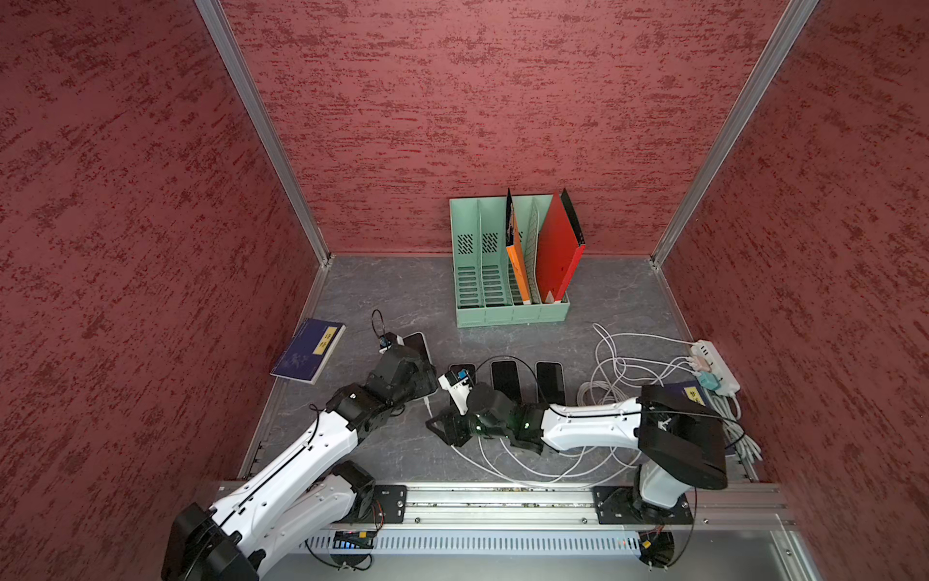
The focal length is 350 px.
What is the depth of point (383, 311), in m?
1.096
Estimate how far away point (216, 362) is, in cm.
75.9
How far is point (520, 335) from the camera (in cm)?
103.6
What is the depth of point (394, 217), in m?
1.142
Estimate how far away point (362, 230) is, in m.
1.193
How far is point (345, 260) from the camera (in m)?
1.229
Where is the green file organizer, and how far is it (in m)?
(487, 293), 1.128 m
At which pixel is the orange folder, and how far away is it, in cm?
(513, 244), 82.9 cm
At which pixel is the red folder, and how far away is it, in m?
(558, 264), 0.914 m
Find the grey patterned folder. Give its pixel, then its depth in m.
(533, 218), 1.049 m
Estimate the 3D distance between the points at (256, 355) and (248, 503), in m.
0.557
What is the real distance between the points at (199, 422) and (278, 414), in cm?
18.7
